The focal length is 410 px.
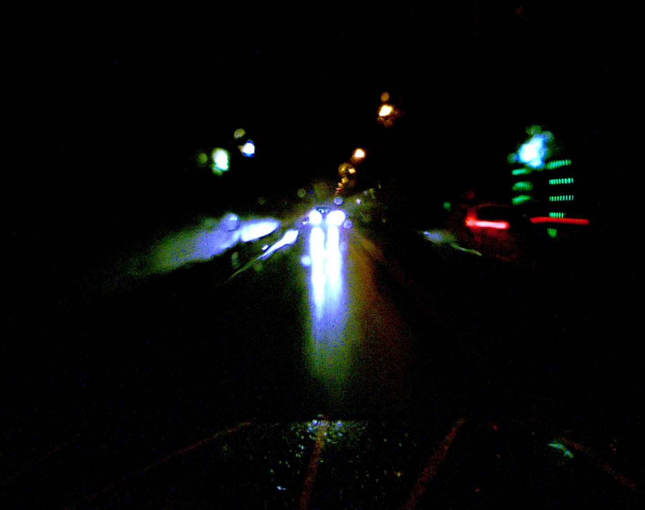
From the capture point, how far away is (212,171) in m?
12.5

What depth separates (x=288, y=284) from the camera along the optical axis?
29.8ft

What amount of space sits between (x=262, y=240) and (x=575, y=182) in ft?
42.2

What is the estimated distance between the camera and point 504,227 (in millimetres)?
6326

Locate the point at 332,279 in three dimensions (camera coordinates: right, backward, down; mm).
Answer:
(227, -9544, 553)

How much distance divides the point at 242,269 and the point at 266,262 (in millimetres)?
2254

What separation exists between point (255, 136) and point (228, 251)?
207 inches

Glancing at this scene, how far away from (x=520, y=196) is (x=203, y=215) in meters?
10.9

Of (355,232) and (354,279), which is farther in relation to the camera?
(355,232)

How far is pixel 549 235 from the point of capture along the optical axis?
5.48 metres

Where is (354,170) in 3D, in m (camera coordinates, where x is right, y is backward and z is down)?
(2.78, -34.99, -7.36)

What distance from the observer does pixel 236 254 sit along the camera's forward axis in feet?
45.3

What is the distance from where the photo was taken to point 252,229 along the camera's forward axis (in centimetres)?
1839

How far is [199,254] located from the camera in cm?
1111

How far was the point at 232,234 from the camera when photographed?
1514 cm

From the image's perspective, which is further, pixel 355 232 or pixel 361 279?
pixel 355 232

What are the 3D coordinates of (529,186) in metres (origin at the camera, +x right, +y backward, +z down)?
(6.99, -13.49, -2.30)

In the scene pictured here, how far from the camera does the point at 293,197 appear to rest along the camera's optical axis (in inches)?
1597

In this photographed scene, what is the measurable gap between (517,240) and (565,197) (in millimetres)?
7385

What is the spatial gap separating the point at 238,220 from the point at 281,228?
12989mm
